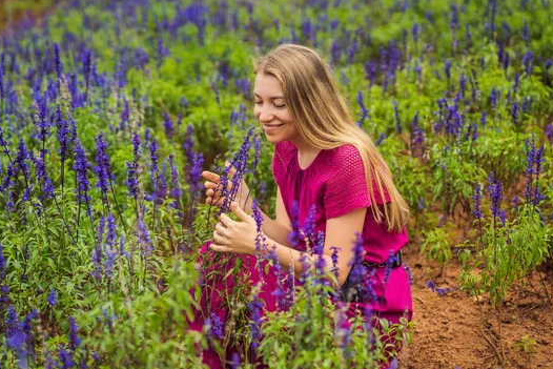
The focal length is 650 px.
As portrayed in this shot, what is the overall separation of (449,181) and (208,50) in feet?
13.2

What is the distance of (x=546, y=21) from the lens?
6624 millimetres

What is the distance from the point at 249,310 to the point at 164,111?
272 centimetres

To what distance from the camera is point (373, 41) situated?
293 inches

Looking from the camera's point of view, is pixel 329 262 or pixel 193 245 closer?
pixel 329 262

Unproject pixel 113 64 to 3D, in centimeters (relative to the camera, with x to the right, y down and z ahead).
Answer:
(-180, -132, 722)

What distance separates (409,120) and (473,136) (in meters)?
0.96

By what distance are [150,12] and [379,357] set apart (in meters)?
8.48

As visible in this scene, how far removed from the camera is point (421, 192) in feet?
14.7

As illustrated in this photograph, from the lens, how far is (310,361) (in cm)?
214

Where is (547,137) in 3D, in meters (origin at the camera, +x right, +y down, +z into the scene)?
(1.98, -0.35, 4.74)

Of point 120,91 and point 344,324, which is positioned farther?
point 120,91

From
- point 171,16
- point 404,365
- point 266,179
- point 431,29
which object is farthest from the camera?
point 171,16

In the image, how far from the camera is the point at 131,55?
24.0ft

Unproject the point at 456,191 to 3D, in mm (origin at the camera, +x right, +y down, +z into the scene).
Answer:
(1200, 49, 4328)

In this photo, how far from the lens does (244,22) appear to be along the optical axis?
28.9 feet

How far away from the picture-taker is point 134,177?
114 inches

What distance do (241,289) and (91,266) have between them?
0.67 metres

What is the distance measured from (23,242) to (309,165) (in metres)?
1.42

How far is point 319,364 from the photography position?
7.60ft

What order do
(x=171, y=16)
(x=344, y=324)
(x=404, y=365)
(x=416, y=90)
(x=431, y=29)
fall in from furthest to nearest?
1. (x=171, y=16)
2. (x=431, y=29)
3. (x=416, y=90)
4. (x=404, y=365)
5. (x=344, y=324)

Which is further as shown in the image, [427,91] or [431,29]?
[431,29]

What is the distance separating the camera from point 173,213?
4.17m
